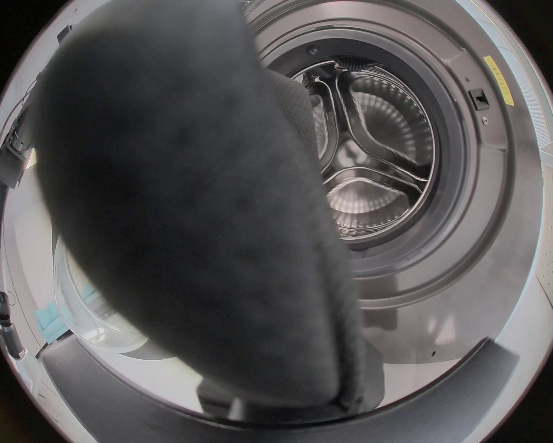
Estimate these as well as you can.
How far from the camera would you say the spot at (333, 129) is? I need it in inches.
roughly 14 in
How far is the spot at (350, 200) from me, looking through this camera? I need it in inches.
roughly 17 in
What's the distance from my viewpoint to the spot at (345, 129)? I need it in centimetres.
roughly 34 cm
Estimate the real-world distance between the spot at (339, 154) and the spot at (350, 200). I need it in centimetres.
roughly 14 cm
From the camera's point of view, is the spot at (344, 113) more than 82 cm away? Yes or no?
no
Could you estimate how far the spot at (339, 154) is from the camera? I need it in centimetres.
roughly 38 cm
